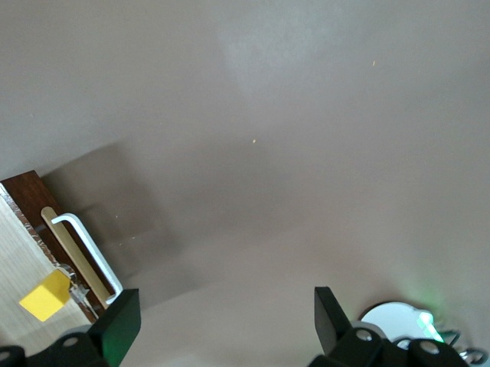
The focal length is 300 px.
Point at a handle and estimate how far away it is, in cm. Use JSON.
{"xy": [89, 248], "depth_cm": 46.4}
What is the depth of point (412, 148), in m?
0.56
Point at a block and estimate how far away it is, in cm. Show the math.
Pixel: (45, 295)
Edge pixels: (38, 284), (60, 309)
Size in pixels = sqrt((60 - 38)^2 + (309 - 284)^2) = 33 px
Physical size: about 5.1 cm
Distance from the camera = focal length * physical size / size in pixels = 300 * 5.1 / 33 = 46.4 cm
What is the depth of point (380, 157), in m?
0.56
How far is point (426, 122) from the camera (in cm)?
54.0
